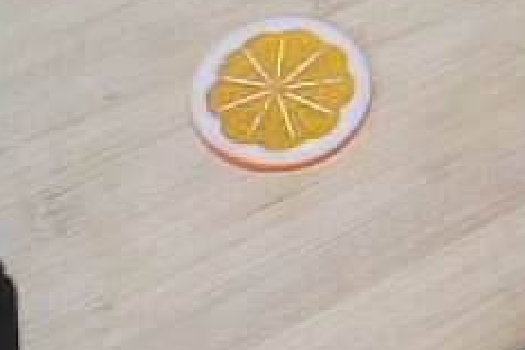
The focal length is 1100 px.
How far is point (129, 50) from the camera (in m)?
0.361
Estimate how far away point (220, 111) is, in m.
0.341
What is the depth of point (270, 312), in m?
0.303
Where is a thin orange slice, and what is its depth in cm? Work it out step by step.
Position in the image: (281, 90)
Opposite edges: (191, 93), (371, 93)
Span in pixels = 371 - 191 = 180 px
Actual span ≈ 5.6 cm
Depth = focal length × actual span / span in pixels = 1100 × 5.6 / 180 = 34.2 cm
